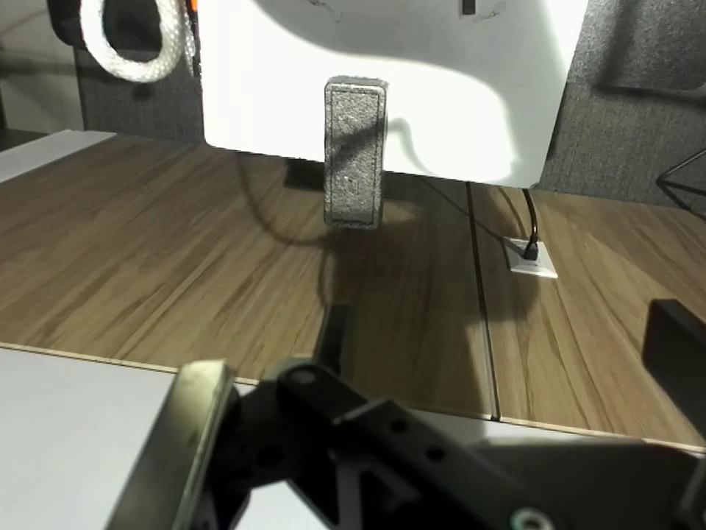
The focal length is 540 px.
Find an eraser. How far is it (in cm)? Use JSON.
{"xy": [355, 154], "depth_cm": 43.2}
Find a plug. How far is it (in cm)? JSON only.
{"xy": [533, 255], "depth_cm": 95.4}
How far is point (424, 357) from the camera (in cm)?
67.3
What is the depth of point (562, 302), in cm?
83.1
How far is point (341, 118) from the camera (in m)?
0.424
